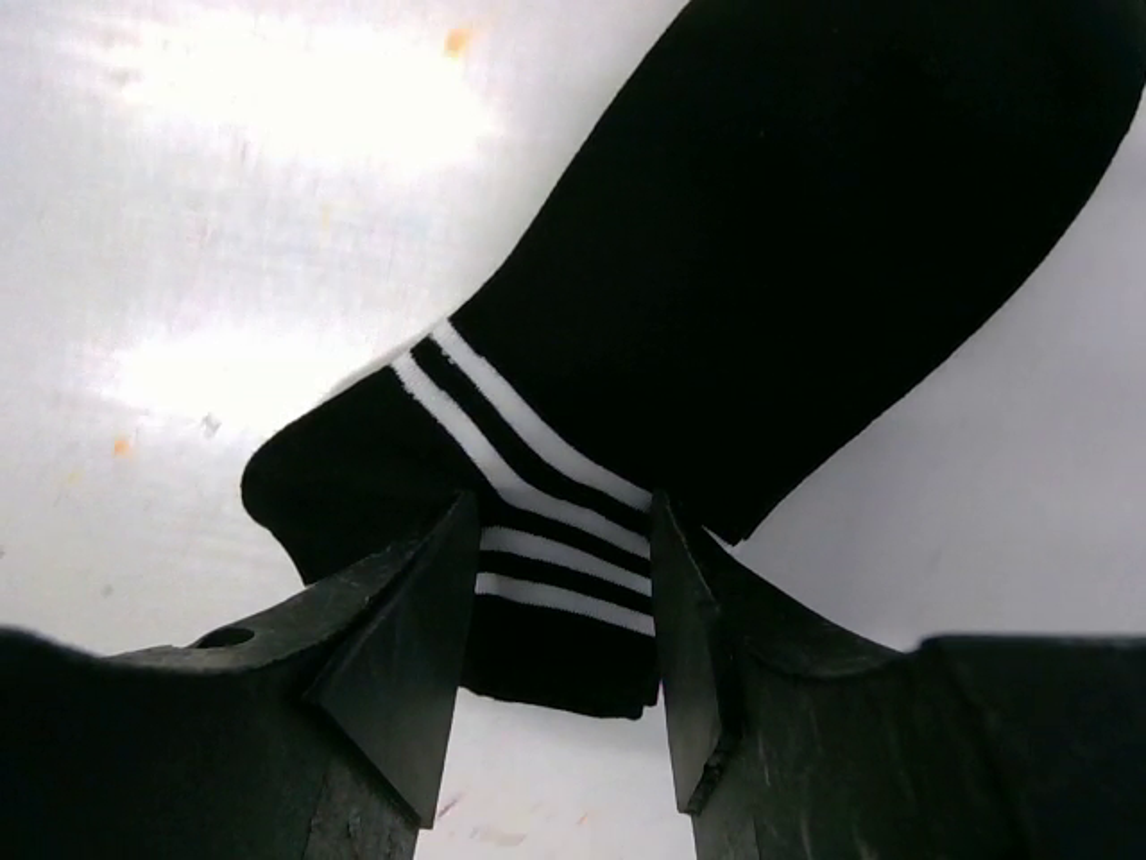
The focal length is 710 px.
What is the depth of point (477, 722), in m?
0.171
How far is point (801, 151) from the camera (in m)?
0.123
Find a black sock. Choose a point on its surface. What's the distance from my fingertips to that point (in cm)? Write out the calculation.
Where the fingertips would meet: at (562, 514), depth: about 14.9 cm
Black sock: at (821, 187), depth: about 12.5 cm
Forward = object depth - fingertip depth = 12.5 - 14.9 = -2.4 cm
Right of the fingertips: about 4.7 cm
Down from the fingertips: about -6.1 cm
Straight-line distance = sqrt(forward^2 + right^2 + down^2) = sqrt((-2.4)^2 + 4.7^2 + (-6.1)^2) = 8.1 cm
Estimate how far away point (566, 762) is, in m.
0.174
